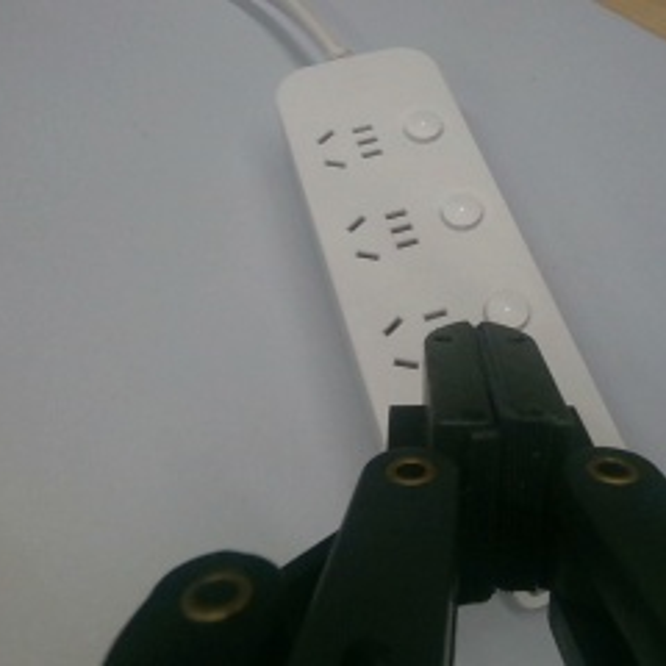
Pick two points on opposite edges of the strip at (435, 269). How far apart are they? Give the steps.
True span ≈ 6.7 cm
Edges: (342, 314), (517, 230)
Span in pixels = sqrt((517 - 342)^2 + (314 - 230)^2) = 194 px
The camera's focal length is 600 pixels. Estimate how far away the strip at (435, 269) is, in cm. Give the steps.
Distance from the camera = focal length * true span / span in pixels = 600 * 6.7 / 194 = 20.7 cm
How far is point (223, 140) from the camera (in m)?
0.264
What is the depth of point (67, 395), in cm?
21.2
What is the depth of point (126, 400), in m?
0.212
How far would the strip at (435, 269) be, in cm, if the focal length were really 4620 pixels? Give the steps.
Distance from the camera = focal length * true span / span in pixels = 4620 * 6.7 / 194 = 159.6 cm
